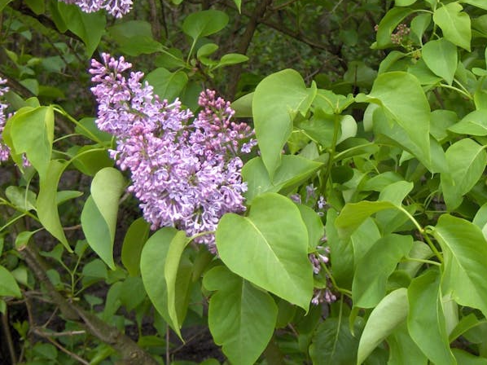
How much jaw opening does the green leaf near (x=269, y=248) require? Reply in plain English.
About 61 mm across.

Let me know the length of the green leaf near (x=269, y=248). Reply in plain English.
Roughly 85 mm at its longest.

